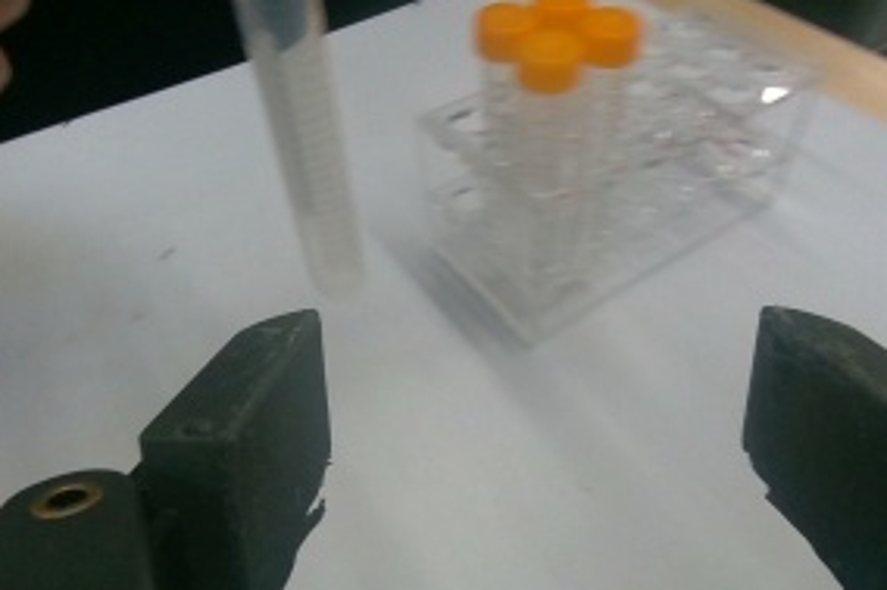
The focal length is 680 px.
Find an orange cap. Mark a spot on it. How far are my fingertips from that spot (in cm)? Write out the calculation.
Where the fingertips would meet: pixel (543, 401), depth ≈ 11.2 cm
Orange cap: pixel (613, 26), depth ≈ 21.4 cm
Forward = object depth - fingertip depth = 21.4 - 11.2 = 10.2 cm
Right of the fingertips ≈ 3.0 cm
Down from the fingertips ≈ -11.3 cm
Distance = √(forward² + right² + down²) = √(10.2² + 3.0² + (-11.3)²) = 15.5 cm
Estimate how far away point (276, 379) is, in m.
0.080
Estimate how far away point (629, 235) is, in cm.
29.1
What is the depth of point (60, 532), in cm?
6.1
